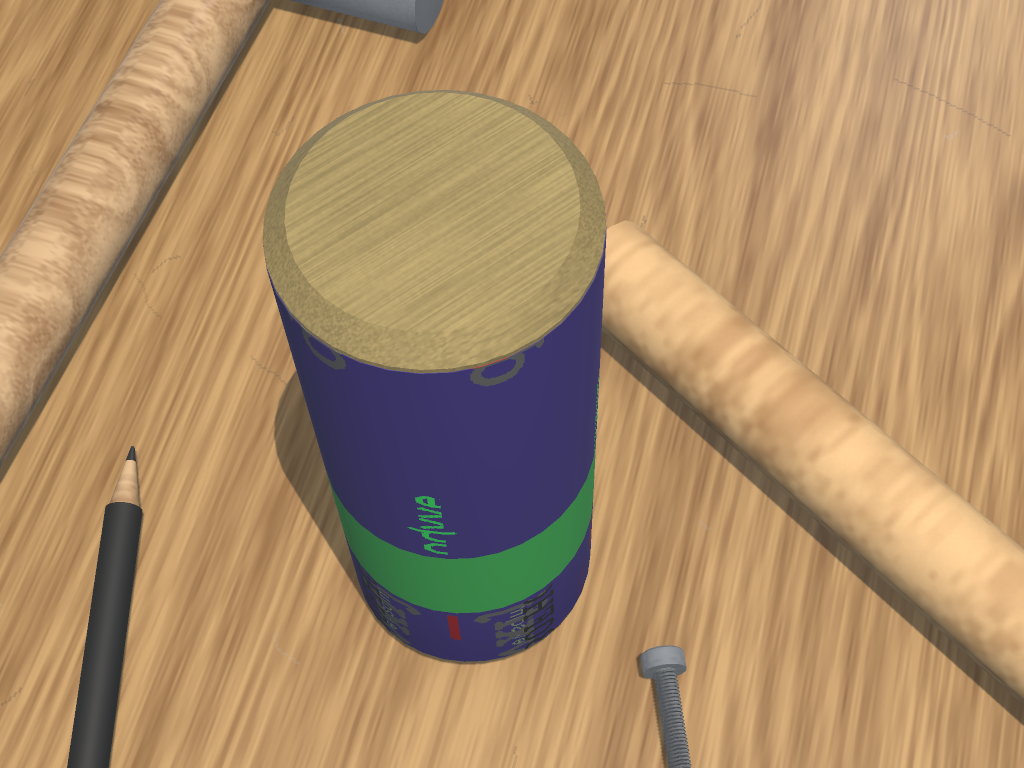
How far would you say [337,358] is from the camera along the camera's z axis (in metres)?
0.224

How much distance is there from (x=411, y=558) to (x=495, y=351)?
7.5 centimetres

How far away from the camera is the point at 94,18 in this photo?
43.2 cm

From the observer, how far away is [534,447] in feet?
0.821

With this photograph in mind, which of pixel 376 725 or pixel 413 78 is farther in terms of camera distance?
pixel 413 78

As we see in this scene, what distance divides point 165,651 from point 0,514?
5.5 cm

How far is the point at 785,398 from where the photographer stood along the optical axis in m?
0.335

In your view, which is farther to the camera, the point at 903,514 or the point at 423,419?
the point at 903,514

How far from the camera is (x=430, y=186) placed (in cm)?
23.1

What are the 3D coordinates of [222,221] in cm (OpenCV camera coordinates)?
(-7.6, -4.3, 39.5)

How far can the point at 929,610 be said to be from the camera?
1.053 ft

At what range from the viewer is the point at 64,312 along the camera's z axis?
35.9 centimetres

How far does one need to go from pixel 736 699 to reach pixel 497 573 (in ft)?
0.238

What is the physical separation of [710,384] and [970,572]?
0.229ft

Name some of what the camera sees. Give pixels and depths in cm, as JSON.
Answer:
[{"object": "can", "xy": [449, 358], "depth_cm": 21.9}]

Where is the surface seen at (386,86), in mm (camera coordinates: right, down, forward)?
(-35, -82, 416)

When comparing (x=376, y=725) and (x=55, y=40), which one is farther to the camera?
(x=55, y=40)

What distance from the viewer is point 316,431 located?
0.873 ft
